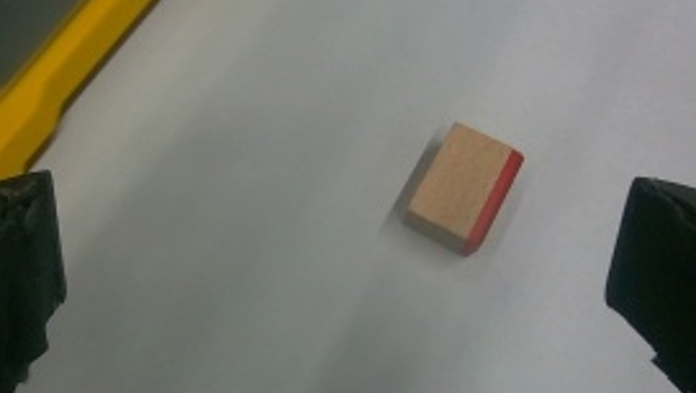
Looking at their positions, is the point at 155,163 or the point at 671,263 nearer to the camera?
the point at 671,263

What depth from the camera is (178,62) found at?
213 mm

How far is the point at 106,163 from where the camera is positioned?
197 millimetres

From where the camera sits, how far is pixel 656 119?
20.4cm

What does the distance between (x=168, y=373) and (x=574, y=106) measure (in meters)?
0.165

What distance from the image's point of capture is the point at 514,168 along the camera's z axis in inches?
7.24

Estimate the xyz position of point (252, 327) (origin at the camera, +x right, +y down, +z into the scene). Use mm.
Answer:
(-31, 42, 177)

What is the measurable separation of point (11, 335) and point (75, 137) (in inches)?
5.88

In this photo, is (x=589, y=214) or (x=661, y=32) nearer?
(x=589, y=214)

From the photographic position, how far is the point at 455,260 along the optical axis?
0.186 m

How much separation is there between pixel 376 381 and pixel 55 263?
11.5 cm

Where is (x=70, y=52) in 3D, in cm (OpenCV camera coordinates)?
(-9.9, -5.1, 18.7)

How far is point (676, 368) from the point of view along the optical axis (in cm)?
8.4

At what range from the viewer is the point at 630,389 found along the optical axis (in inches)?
6.80

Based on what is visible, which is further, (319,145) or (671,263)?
(319,145)

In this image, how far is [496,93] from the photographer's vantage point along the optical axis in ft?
0.682

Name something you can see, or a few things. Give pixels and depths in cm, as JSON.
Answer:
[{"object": "block", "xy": [463, 186], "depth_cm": 17.9}]

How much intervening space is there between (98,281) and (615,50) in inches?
7.97
